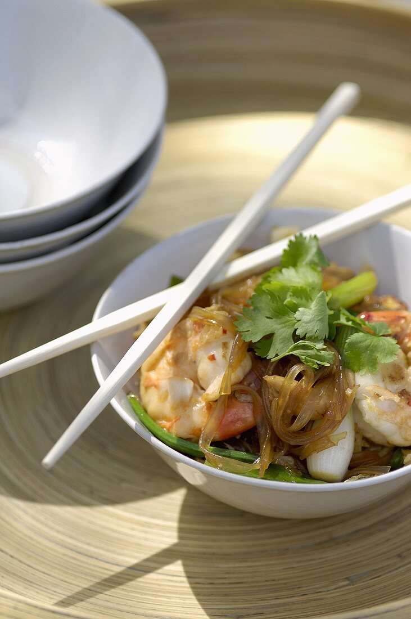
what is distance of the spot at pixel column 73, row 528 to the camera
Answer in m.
Approximately 0.420 m

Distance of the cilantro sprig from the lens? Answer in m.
Approximately 0.401 m

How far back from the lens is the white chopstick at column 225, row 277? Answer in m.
Approximately 0.449 m

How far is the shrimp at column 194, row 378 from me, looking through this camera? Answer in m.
Approximately 0.411 m

